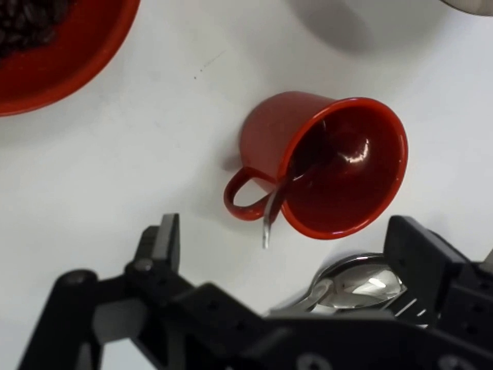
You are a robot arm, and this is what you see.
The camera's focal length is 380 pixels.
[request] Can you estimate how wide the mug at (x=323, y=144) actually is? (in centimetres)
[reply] 11.3
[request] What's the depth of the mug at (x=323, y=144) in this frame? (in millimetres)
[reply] 284
